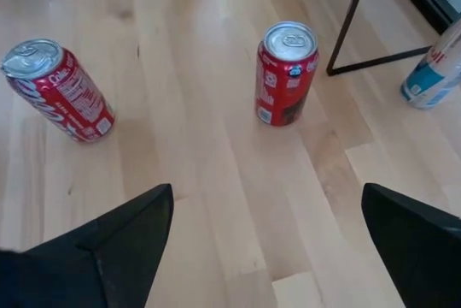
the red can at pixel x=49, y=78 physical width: 0.063 meters
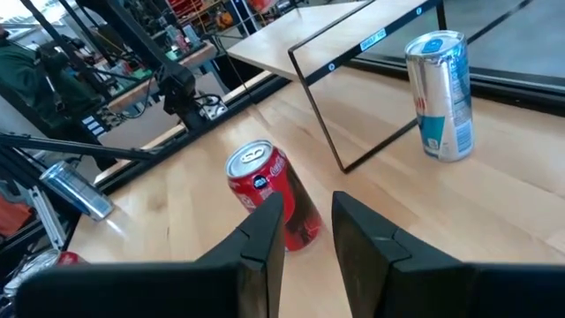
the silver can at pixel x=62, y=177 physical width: 0.052 meters
